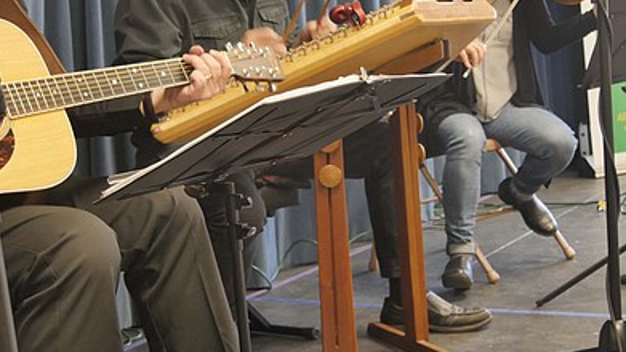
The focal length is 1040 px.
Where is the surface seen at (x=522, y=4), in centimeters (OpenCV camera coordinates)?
(73, -60, 363)

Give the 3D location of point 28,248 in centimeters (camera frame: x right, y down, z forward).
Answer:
(-47, 12, 170)

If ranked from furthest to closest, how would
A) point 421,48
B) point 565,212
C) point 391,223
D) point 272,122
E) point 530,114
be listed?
1. point 565,212
2. point 530,114
3. point 391,223
4. point 421,48
5. point 272,122

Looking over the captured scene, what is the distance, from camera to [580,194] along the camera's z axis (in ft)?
17.4

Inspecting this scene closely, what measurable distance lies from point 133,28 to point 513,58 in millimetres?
1534

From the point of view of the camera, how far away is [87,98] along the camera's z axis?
75.9 inches

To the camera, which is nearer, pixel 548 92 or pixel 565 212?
pixel 565 212

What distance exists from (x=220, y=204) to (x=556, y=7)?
14.6 ft

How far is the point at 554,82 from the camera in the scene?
635 centimetres

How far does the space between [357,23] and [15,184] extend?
2.70 feet

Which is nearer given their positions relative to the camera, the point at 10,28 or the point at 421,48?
the point at 10,28

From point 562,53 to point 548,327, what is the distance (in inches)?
150

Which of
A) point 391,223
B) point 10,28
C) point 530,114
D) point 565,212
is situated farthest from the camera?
point 565,212

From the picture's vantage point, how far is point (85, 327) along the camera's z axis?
1.70 m

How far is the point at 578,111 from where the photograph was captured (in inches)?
253

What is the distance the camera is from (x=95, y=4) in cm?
304

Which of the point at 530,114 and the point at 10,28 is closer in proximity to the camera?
the point at 10,28

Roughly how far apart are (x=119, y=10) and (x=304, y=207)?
5.69ft

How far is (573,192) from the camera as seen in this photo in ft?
17.7

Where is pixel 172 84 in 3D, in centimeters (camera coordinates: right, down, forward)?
(-28, -18, 207)

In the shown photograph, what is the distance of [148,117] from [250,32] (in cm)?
42

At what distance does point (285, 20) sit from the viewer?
2786 millimetres

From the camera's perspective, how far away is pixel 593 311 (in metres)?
2.99
